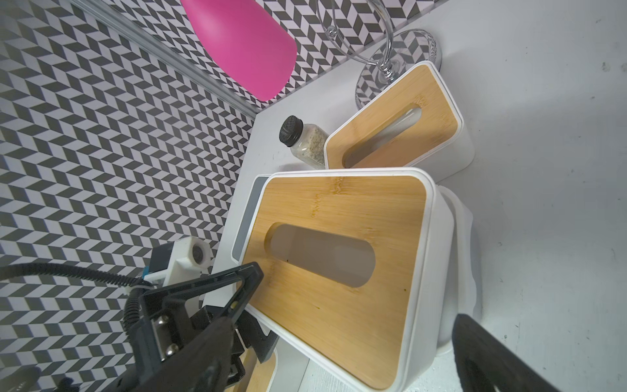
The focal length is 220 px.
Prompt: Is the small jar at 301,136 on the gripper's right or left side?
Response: From the hand's current position, the small jar at 301,136 is to the left.

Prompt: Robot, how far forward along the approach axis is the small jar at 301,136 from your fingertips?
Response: Counting only the direction the gripper points, the small jar at 301,136 is ahead of the jaw tips by 27.7 centimetres.

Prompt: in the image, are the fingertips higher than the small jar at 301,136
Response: No.

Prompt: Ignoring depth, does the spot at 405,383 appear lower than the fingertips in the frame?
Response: Yes.

